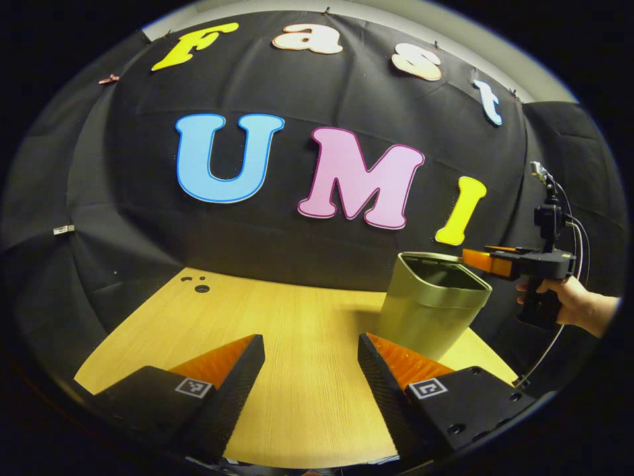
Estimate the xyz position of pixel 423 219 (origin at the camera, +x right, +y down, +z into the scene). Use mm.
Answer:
(358, -74, 643)

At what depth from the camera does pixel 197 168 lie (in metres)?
0.509

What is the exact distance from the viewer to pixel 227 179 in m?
0.539

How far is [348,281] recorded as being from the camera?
0.746 metres

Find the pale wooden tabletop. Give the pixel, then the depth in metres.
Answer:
[294,317], 0.584 metres

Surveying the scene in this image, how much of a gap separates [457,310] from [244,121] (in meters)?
0.735

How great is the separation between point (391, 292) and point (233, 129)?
649mm

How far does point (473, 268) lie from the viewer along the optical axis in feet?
2.531

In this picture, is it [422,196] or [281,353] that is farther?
[422,196]

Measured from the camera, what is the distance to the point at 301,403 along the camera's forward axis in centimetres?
29.2

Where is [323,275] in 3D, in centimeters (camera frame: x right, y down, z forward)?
(2.3, 14.9, 73.1)

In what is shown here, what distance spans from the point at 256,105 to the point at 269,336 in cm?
71.7

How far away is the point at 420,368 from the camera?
3.39 inches

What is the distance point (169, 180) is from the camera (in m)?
0.511

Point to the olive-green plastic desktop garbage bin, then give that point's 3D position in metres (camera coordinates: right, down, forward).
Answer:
[429,311], at (0.222, 0.159, 0.349)

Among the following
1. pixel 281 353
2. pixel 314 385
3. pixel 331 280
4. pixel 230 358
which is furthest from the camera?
pixel 331 280

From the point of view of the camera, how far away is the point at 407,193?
0.607m

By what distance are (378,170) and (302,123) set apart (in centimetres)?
26.4

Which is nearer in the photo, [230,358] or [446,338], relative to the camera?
[230,358]

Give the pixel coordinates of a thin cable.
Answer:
(551, 344)
